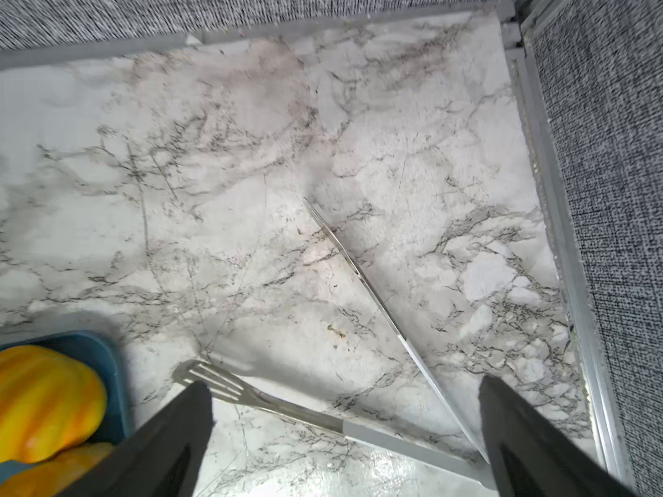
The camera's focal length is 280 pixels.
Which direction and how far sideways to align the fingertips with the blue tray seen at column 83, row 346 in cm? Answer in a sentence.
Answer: With respect to the gripper tips, the lateral displacement of the blue tray is 22.4 cm to the left.
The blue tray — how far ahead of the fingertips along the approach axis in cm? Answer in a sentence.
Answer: Looking down the gripper's axis, the fingertips are behind the blue tray by 11.0 cm.
